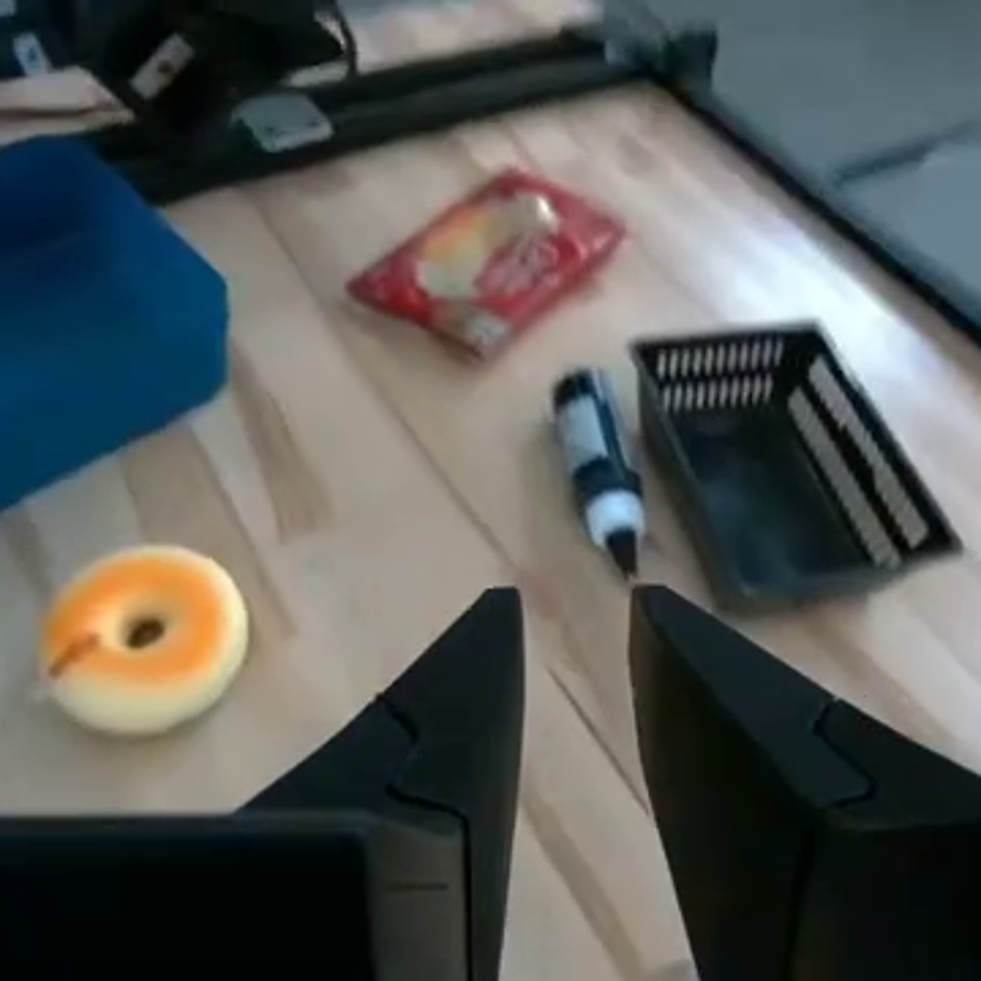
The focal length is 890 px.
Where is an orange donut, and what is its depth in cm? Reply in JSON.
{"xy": [148, 617], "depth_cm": 37.1}
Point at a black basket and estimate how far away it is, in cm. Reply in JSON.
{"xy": [816, 516], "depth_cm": 46.7}
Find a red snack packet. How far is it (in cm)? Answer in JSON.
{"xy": [470, 282], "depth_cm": 53.1}
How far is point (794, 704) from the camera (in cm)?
7.4
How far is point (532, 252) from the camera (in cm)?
55.1
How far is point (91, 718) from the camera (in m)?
0.350
